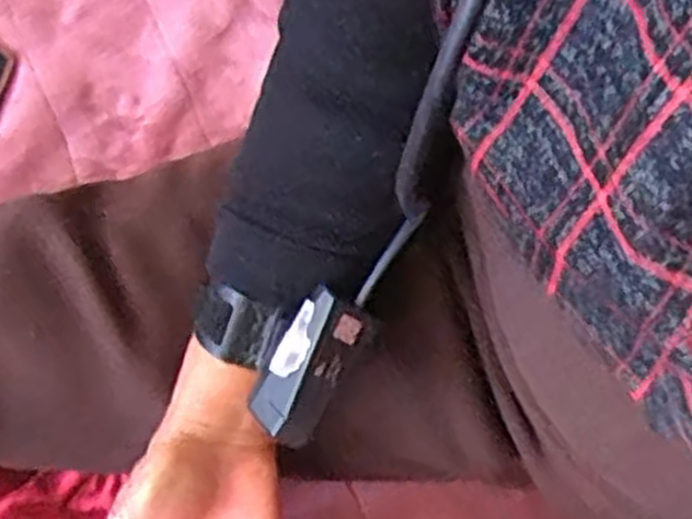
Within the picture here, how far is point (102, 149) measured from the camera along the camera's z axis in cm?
59.7

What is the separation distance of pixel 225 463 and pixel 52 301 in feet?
0.419

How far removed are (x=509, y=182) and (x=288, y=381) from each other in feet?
0.463

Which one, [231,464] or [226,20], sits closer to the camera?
[231,464]

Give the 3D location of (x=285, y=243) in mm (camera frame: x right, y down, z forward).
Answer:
(-28, -7, 395)

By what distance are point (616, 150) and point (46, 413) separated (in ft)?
1.120

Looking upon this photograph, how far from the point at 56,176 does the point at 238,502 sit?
0.289 m

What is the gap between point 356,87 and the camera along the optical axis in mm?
367

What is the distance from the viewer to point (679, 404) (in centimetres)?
29.5

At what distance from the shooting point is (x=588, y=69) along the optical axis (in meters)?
0.252

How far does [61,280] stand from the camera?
44.3cm

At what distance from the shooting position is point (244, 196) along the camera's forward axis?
405mm

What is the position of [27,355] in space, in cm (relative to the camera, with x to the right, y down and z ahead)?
(-17.1, 5.1, 44.4)

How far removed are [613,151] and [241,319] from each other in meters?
0.204

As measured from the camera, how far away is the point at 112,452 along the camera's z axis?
18.83 inches

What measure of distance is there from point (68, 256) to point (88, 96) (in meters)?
0.217

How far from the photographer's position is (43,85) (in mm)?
619

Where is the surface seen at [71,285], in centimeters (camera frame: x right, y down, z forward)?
(-14.7, 1.4, 44.6)

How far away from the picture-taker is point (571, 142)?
0.263m
